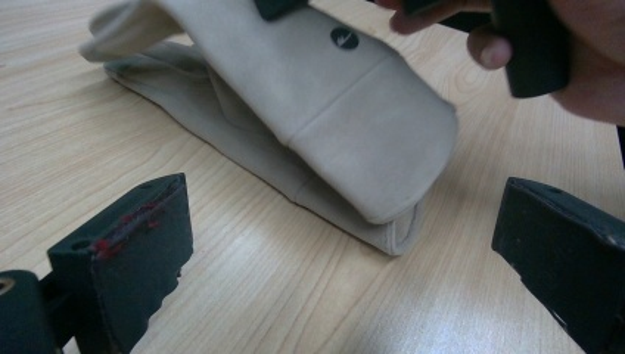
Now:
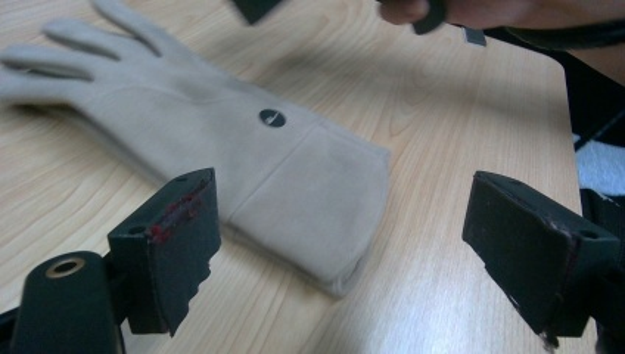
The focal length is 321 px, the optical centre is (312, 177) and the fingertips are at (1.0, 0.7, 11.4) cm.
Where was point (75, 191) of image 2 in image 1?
[157, 153]
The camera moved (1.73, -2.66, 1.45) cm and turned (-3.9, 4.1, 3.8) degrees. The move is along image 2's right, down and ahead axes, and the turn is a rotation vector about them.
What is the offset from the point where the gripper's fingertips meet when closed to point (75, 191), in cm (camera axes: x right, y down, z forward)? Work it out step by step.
Match in image 1: (157, 153)
Lens distortion: small
With the camera's turn undone = (157, 153) rotated by (3.9, -4.1, -3.8) degrees = (124, 141)
Disparity in y = 141 − 191 = -50 px
Pixels from centre = 141 − 177 = -36 px
Depth = (focal length × move down − pixels from centre × move ahead) / disparity = (321 × (-2.66) − (-36) × 1.45) / (-50) = (-853.86 − (-52.2)) / (-50) = -801.66 / (-50) = 16.0 cm
Right of the camera = (x − centre x) × depth / focal length = (75 − 312) × 16.0 / 321 = -11.8 cm
Down from the camera = (y − centre y) × depth / focal length = (191 − 177) × 16.0 / 321 = 0.7 cm
From the fingertips = (right, down, depth) − fingertips = (-11.8, 0.7, 16.0) − (1.0, 0.7, 11.4) = (-12.8, 0.0, 4.6) cm
Is that point where the fingertips would close? no
